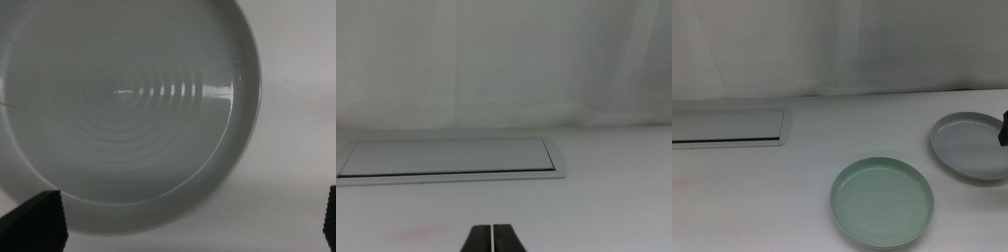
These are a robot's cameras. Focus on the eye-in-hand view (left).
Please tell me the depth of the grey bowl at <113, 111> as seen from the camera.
Roughly 21.1 centimetres from the viewpoint.
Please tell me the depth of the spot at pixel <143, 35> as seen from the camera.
Roughly 21.2 centimetres from the viewpoint.
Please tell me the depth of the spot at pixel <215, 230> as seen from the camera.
Roughly 20.2 centimetres from the viewpoint.
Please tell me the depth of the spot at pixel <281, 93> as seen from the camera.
Roughly 20.3 centimetres from the viewpoint.
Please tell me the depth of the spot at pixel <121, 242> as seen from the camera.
Roughly 20.6 centimetres from the viewpoint.
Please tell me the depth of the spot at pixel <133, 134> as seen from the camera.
Roughly 20.9 centimetres from the viewpoint.
